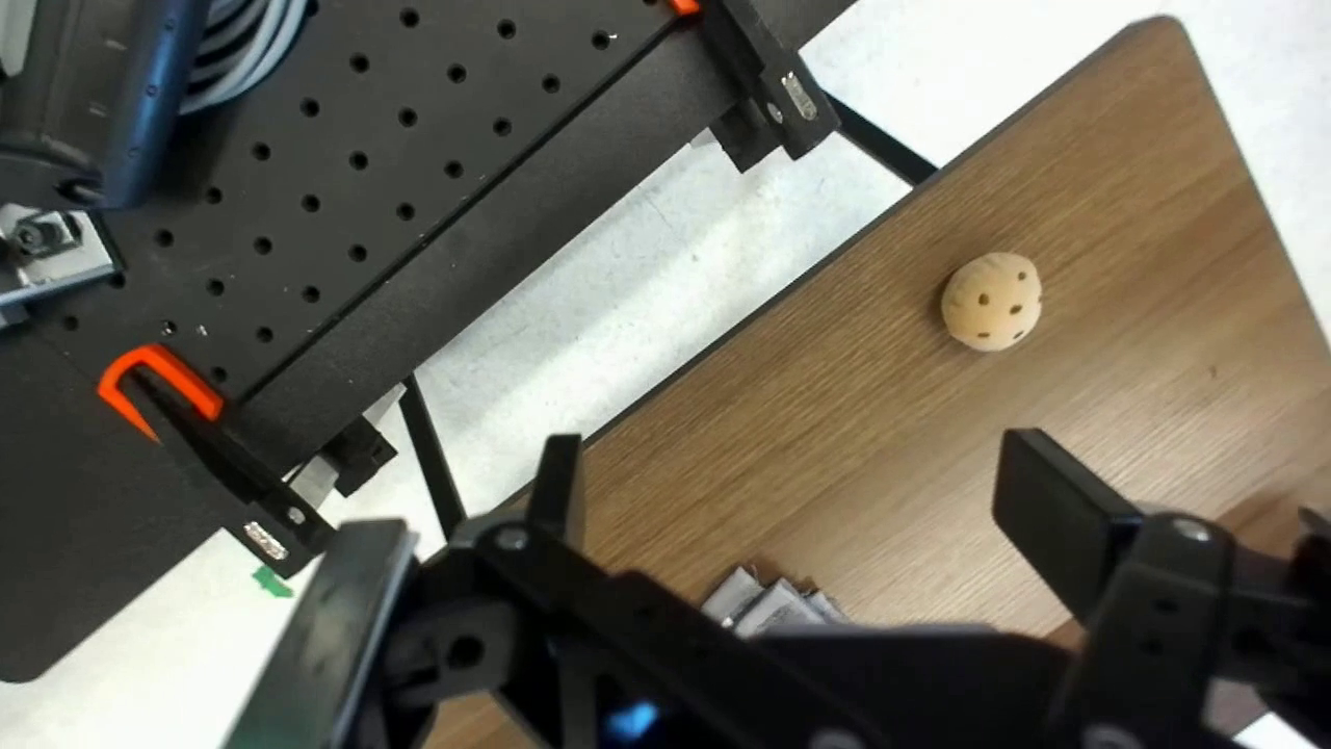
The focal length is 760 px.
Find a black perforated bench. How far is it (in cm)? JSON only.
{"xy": [313, 198], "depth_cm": 30.3}
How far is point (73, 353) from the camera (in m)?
0.307
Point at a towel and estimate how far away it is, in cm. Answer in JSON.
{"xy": [775, 607], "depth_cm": 43.9}
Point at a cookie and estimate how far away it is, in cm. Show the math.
Pixel: (993, 303)
Edge pixels: (990, 253), (990, 352)
Size in pixels = 352 - 253 = 99 px
Actual size ~ 5.1 cm
Depth = focal length * actual size / size in pixels = 760 * 5.1 / 99 = 39.2 cm
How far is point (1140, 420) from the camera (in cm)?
45.4
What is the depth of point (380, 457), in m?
0.416
